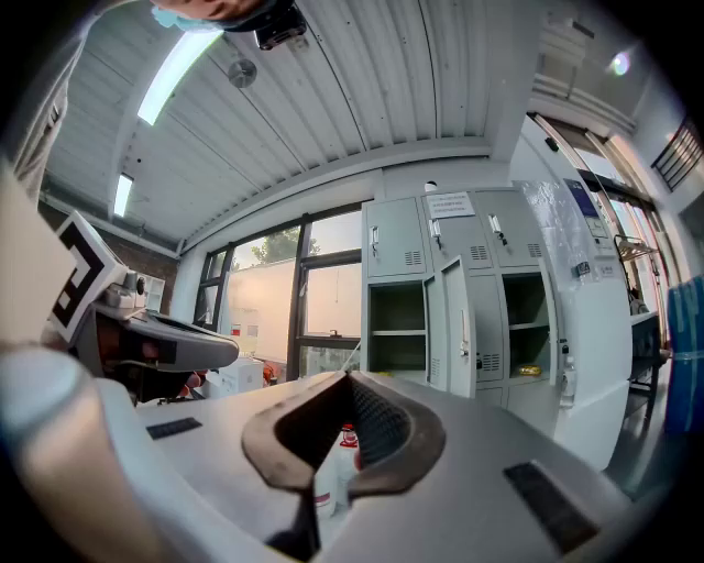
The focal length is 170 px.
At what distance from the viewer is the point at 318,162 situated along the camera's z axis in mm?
1611

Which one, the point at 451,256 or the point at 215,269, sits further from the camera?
the point at 215,269

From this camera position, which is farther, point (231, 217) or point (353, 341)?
point (231, 217)

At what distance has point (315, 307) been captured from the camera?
1.638 m

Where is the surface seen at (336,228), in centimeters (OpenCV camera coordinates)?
(-18.8, -65.7, 185.8)

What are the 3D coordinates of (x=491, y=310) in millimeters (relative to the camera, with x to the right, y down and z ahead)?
(538, 100, 530)

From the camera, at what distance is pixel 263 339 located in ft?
5.823

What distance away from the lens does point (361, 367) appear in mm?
646

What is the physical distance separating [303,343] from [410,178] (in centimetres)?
189.3

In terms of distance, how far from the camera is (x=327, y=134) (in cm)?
129.2

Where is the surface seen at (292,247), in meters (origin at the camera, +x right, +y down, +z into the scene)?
(-0.767, -0.470, 2.018)

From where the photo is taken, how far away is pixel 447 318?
0.479m

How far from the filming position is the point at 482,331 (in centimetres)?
52.3

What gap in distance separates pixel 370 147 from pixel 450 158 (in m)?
0.833

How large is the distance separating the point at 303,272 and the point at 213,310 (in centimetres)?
184.7

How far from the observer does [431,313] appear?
0.593 metres

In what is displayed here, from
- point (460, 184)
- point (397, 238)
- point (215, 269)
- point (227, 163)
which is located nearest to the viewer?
point (397, 238)

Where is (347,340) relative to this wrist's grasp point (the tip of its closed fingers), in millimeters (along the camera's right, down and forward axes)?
(-38, 429, 1290)

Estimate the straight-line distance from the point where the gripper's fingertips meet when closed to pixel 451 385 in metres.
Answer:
0.503

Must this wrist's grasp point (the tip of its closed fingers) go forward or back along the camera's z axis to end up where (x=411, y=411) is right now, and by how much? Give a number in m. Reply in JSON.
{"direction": "back", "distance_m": 0.055}

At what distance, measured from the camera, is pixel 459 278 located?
0.440 metres

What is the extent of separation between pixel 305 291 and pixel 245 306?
40.99 inches

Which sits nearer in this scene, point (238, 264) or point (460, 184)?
point (460, 184)

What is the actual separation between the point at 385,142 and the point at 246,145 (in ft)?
4.787

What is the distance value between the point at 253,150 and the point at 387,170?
146.3cm

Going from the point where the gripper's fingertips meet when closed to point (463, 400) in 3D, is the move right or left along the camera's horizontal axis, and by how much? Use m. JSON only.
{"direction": "right", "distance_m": 0.052}

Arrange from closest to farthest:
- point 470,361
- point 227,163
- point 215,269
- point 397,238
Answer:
point 470,361 → point 397,238 → point 227,163 → point 215,269
